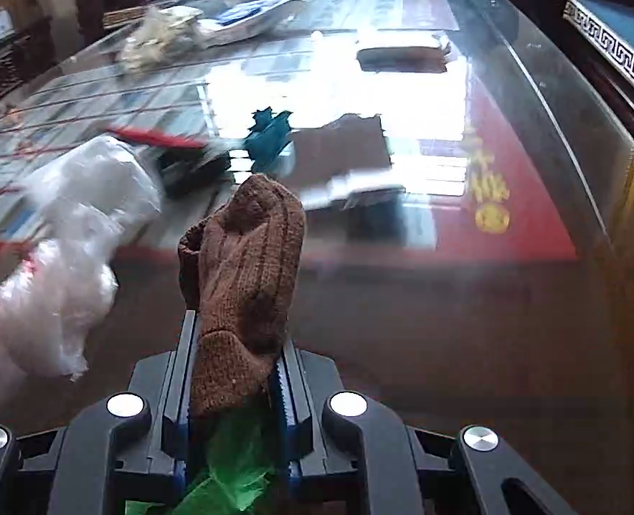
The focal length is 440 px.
<question>What's the distance from my viewpoint to the surface at 574,166 (centimetres)? No need to be exact.</question>
<answer>From where the picture was taken, the surface at 574,166 is about 32 cm away.</answer>
<question>Determine whether the surface at 183,385 is located at a distance greater than 13 cm from the camera. Reply YES or NO.</question>
<answer>NO</answer>
<question>What's the depth of the surface at 342,426 in this frame (centimetres)? No need to be exact.</question>
<answer>The picture puts the surface at 342,426 at a depth of 8 cm.</answer>
<question>From the camera, how far is the surface at 393,394 (centimetres)? No need to be exact.</question>
<answer>Along the camera's viewing axis, the surface at 393,394 is 20 cm out.</answer>
<question>Guess how far the surface at 546,197 is from the lens. Report lengths in centimetres. No need to be exact.</question>
<answer>The camera is separated from the surface at 546,197 by 29 cm.</answer>
